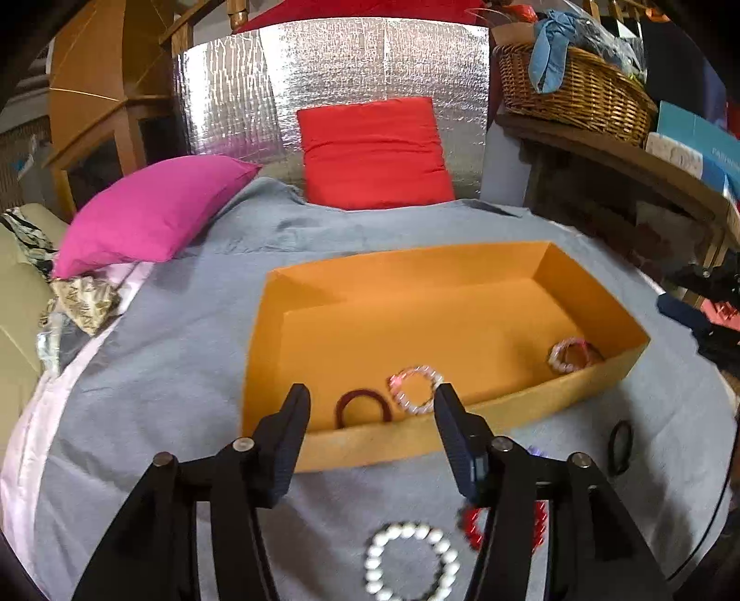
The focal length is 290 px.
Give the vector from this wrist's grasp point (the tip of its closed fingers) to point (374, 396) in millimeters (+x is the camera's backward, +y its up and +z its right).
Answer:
(-102, -32, 4)

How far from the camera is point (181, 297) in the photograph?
14.80 inches

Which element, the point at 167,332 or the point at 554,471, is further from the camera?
the point at 167,332

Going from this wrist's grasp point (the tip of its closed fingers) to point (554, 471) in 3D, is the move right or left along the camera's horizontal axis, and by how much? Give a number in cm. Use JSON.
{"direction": "right", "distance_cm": 5.7}

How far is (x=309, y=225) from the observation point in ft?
1.635

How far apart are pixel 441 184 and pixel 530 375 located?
2.020 ft

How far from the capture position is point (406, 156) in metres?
0.669

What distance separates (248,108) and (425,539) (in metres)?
1.010

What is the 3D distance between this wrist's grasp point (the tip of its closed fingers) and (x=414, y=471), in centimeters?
10.1

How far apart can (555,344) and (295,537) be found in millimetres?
301

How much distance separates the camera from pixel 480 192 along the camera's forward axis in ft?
3.047

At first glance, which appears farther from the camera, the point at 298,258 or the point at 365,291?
the point at 298,258

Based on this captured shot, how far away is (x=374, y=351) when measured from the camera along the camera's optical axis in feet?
0.905

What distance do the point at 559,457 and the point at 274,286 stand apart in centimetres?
31.8

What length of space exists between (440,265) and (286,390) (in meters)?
0.216

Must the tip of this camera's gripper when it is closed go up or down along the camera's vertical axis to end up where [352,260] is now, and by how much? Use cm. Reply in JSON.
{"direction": "up", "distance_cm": 9.5}

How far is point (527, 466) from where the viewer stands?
6.4cm

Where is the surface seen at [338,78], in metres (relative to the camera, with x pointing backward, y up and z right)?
(-0.615, 0.708, -0.093)

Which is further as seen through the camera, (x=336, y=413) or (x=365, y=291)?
(x=365, y=291)

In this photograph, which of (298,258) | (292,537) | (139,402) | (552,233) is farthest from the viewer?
(552,233)

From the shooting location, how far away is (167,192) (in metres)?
0.334

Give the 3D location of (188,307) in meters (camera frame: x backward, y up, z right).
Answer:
(-0.354, 0.014, -0.264)

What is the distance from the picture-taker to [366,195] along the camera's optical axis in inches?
25.81

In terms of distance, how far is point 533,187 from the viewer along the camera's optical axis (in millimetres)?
892

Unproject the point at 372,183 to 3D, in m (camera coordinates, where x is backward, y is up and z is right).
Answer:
(-0.659, 0.338, 0.007)

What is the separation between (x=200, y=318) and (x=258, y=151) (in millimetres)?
677

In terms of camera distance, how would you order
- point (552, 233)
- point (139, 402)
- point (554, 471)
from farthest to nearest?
point (552, 233) > point (139, 402) > point (554, 471)
